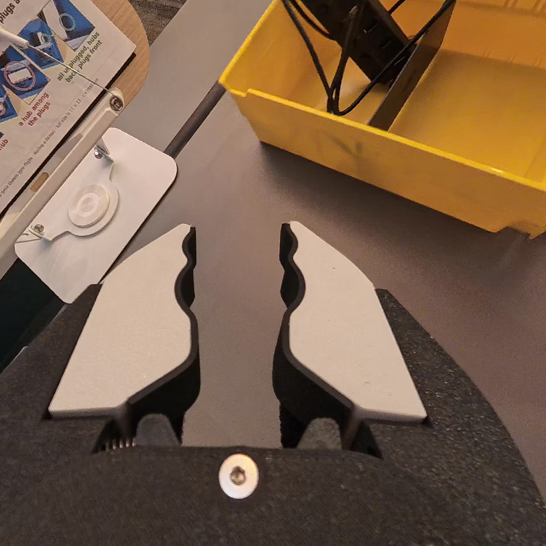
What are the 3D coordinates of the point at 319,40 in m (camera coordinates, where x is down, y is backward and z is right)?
(-0.283, -0.379, 0.055)

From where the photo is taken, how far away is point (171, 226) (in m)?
0.384

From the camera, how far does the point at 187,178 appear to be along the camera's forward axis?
0.396 meters

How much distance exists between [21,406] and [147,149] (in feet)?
1.394

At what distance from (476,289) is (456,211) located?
0.071 meters

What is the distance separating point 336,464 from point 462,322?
292mm

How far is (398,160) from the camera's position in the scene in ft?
0.882

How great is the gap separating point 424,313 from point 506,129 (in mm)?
201

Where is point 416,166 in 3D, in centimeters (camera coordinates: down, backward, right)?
(-8.7, -26.4, 11.2)

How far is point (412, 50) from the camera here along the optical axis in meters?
0.318

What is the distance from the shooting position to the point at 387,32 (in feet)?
1.004

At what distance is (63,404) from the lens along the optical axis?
0.061 meters

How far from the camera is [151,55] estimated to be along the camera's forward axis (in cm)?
46.6

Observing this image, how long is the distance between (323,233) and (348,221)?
28 millimetres

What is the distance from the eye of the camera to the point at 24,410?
5.9cm

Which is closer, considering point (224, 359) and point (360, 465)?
point (360, 465)

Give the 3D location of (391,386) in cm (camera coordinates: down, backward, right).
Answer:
(2.3, -7.2, 2.4)

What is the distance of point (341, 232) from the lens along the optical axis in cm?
34.2

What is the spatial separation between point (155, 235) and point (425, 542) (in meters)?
0.384
